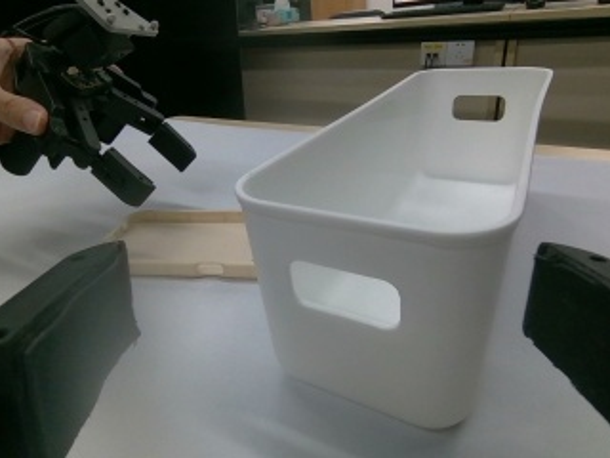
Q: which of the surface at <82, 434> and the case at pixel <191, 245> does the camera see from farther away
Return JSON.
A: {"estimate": "case at pixel <191, 245>"}
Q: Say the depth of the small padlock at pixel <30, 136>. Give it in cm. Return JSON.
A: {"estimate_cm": null}
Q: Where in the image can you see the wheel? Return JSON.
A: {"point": null}
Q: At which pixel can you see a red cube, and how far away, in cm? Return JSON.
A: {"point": null, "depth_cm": null}
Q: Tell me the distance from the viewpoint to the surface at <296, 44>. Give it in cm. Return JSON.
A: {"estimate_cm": 131.3}
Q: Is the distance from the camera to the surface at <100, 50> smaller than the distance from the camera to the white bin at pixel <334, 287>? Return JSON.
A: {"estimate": false}
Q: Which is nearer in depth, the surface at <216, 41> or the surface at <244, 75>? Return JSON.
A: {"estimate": "surface at <216, 41>"}
